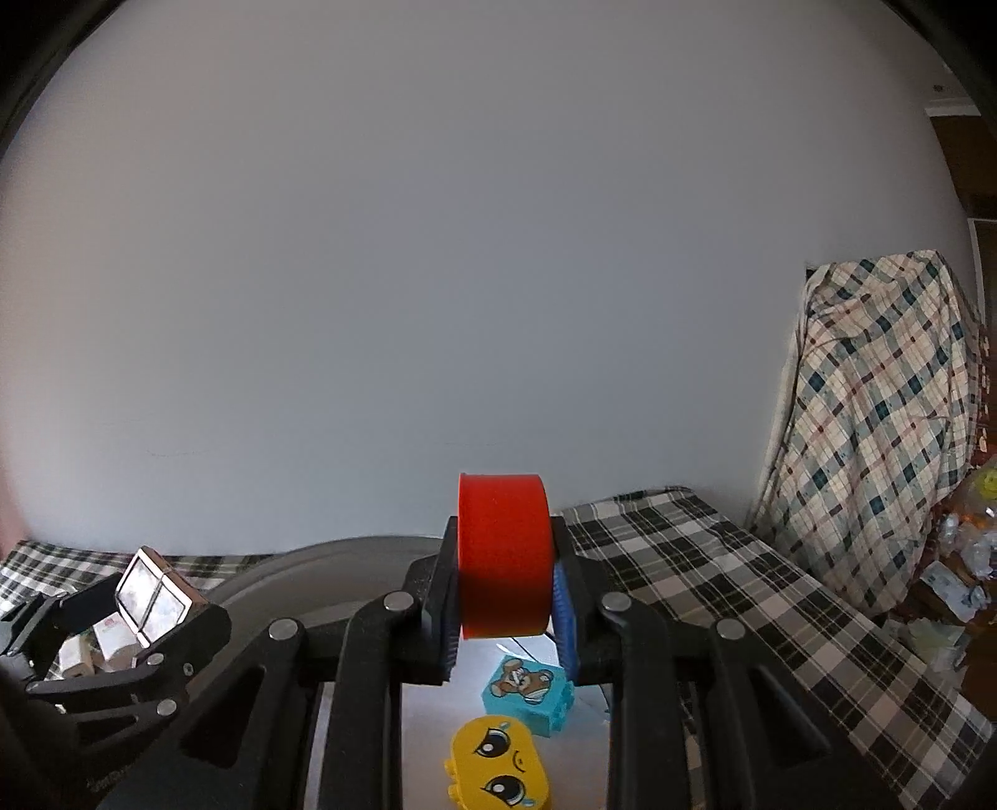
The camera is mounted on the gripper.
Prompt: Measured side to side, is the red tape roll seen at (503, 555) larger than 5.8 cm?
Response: No

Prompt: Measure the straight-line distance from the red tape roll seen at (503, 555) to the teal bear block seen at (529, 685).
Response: 12.2 cm

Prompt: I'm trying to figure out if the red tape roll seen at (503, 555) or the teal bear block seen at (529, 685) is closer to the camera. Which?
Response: The red tape roll

